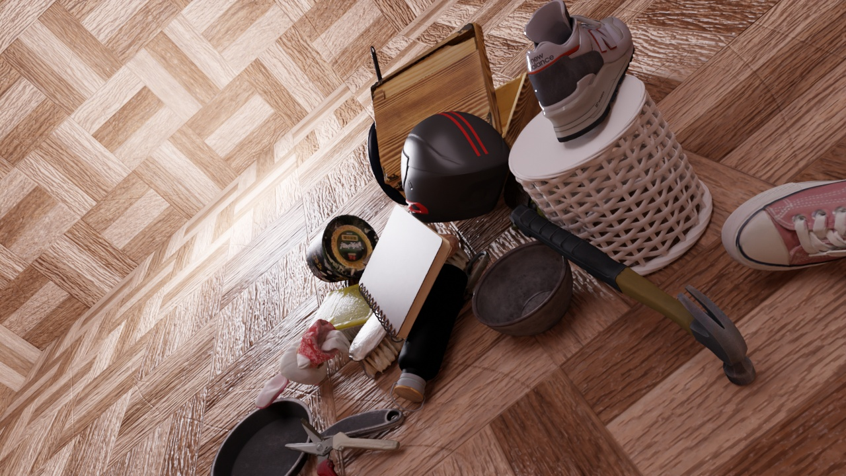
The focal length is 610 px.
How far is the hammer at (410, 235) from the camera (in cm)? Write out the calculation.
Opposite edges: (370, 258), (466, 257)
Physical size parallel to the image plane: about 16.5 cm
Size in the image = sqrt((466 - 370)^2 + (258 - 257)^2) = 96 px
Distance from the camera = focal length * physical size / size in the image = 610 * 16.5 / 96 = 104.8 cm
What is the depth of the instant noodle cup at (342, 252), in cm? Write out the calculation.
Opposite edges: (356, 216), (325, 281)
Physical size parallel to the image plane: about 15.2 cm
Size in the image = sqrt((356 - 325)^2 + (281 - 216)^2) = 72 px
Distance from the camera = focal length * physical size / size in the image = 610 * 15.2 / 72 = 128.8 cm
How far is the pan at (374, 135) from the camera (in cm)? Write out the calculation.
Opposite edges: (371, 46), (403, 205)
Physical size parallel to the image plane: about 34.9 cm
Size in the image = sqrt((403 - 371)^2 + (205 - 46)^2) = 162 px
Distance from the camera = focal length * physical size / size in the image = 610 * 34.9 / 162 = 131.4 cm
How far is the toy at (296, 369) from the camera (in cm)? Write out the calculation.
Opposite edges: (261, 408), (339, 330)
Physical size parallel to the image plane: about 18.6 cm
Size in the image = sqrt((339 - 261)^2 + (408 - 330)^2) = 110 px
Distance from the camera = focal length * physical size / size in the image = 610 * 18.6 / 110 = 103.1 cm
